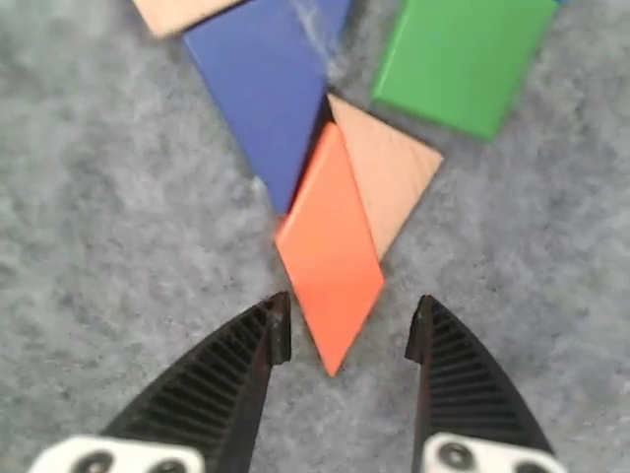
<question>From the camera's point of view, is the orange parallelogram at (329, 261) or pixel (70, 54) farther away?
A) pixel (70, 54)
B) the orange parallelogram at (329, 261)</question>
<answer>B</answer>
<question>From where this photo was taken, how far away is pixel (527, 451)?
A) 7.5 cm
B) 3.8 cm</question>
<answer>A</answer>
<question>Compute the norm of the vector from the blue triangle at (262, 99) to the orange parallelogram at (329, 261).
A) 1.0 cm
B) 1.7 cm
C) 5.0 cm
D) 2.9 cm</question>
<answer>C</answer>
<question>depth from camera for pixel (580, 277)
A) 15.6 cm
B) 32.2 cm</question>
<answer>A</answer>
